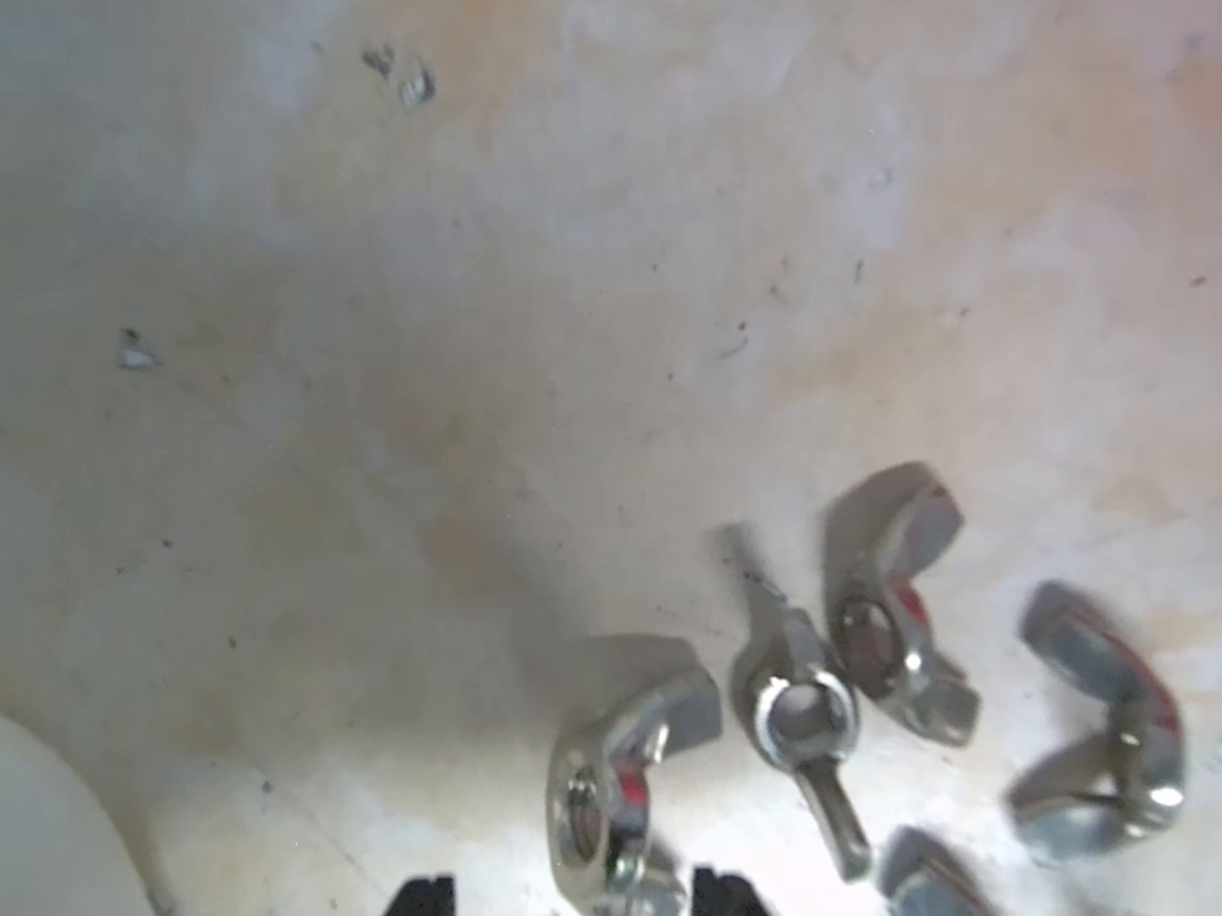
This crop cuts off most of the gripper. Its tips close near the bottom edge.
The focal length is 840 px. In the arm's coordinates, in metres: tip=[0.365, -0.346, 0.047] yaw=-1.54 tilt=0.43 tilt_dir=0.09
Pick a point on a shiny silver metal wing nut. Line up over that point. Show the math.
Shiny silver metal wing nut: at (613, 867)
Spot straight below the gripper: (602, 806)
Gap right in the image ≈ 0.002 m
Gap up in the image ≈ -0.009 m
Image right, in the arm's axes = (cos(yaw), sin(yaw)) = (cos(-1.54), sin(-1.54)) = (0.031, -1.000)
Image up, in the arm's axes = (-sin(yaw), cos(yaw)) = (1.000, 0.031)
Move = gap right · image right + gap up · image up = 0.002 · (0.031, -1.000) + (-0.009) · (1.000, 0.031) = (-0.009, -0.002) m
Target = tip + move = (0.365, -0.346) + (-0.009, -0.002) = (0.356, -0.348) m
Length of the move = √((-0.009)² + (-0.002)²) = 0.009 m
Lined up already (within 0.02 m)? 0.009 < 0.02, so yes
